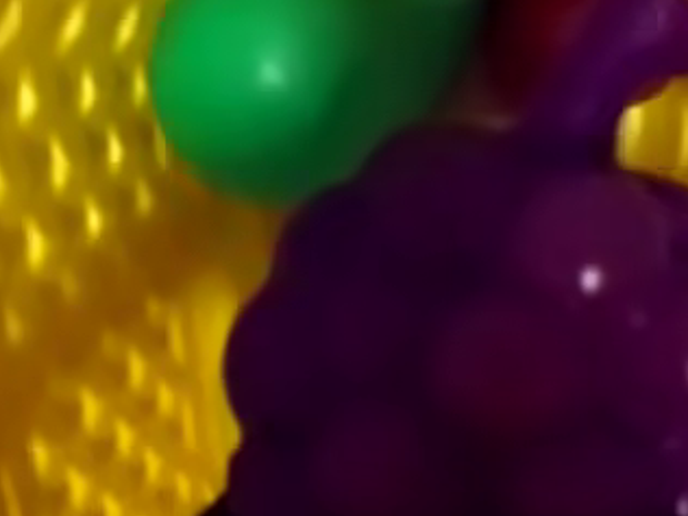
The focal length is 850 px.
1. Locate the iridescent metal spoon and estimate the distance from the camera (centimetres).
I don't see the iridescent metal spoon anywhere in the frame.
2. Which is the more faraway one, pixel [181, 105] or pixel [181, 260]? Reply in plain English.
Looks like pixel [181, 260].
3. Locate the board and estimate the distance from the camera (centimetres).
The camera can't see the board from here.
